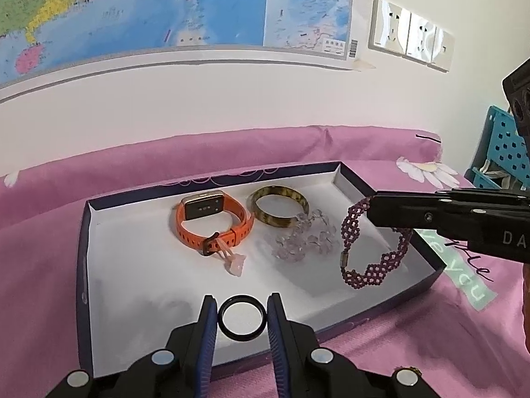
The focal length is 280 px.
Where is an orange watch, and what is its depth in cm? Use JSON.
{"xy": [208, 203], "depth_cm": 27.3}
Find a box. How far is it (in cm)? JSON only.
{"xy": [141, 284], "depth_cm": 21.6}
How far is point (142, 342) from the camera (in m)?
0.18
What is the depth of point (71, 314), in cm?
18.8
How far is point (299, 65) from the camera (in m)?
0.33
